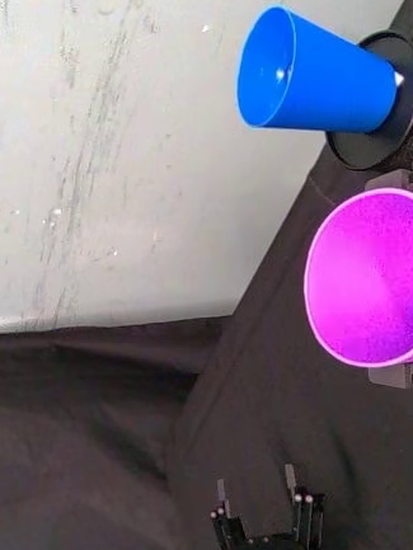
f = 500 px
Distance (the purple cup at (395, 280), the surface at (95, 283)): 0.825 m
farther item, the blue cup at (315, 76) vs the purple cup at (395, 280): the blue cup
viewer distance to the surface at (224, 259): 1.013 m
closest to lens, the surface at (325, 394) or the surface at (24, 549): the surface at (325, 394)
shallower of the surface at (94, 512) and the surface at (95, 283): the surface at (94, 512)
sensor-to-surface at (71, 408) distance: 0.865 m
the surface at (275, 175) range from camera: 0.891 m
